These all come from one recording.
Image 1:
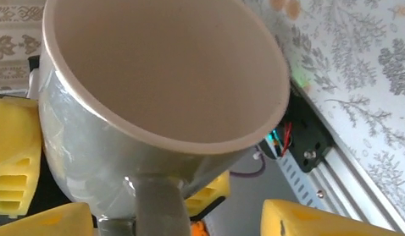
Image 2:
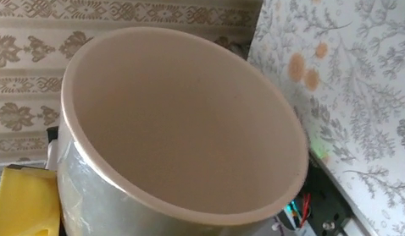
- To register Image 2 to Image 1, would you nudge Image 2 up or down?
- up
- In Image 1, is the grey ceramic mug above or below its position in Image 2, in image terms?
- above
